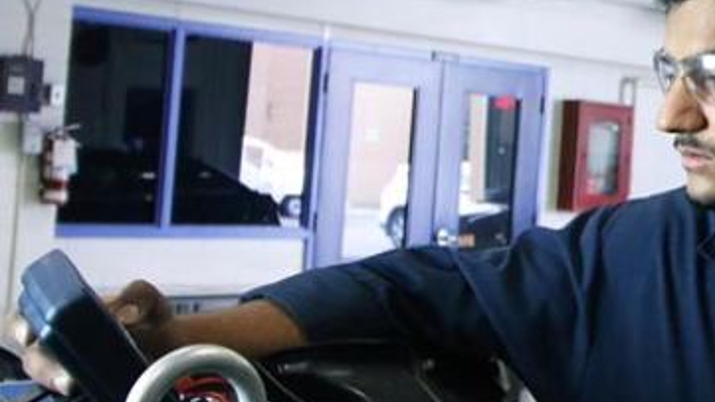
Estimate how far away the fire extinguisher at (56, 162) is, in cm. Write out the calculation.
Edge pixels: (62, 127), (55, 206)
Real size ≈ 36.8 cm
Size in pixels = √((62 - 55)² + (206 - 127)²) = 79 px
Focal length ≈ 1440 px
Distance from the camera = focal length × real size / size in pixels = 1440 × 36.8 / 79 = 670.8 cm
